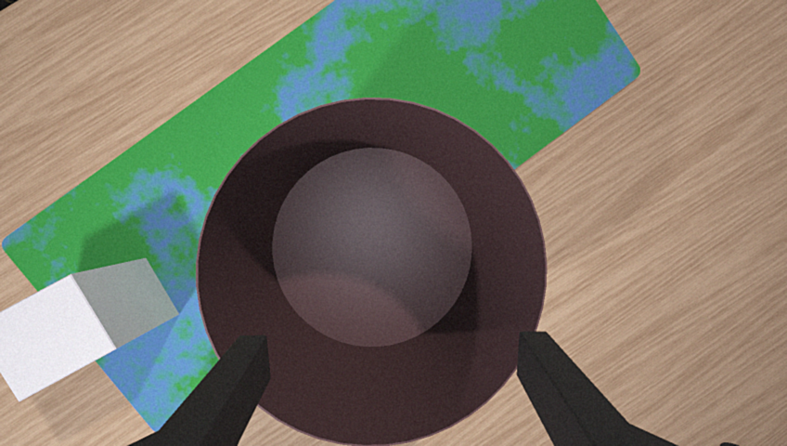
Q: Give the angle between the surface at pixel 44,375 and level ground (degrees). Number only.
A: 0
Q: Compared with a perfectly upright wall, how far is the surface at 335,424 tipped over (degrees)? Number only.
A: 0
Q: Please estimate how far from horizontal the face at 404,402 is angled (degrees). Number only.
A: 89
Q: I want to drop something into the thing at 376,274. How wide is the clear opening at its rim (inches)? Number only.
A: 7.7
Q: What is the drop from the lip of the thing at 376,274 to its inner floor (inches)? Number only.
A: 5.8
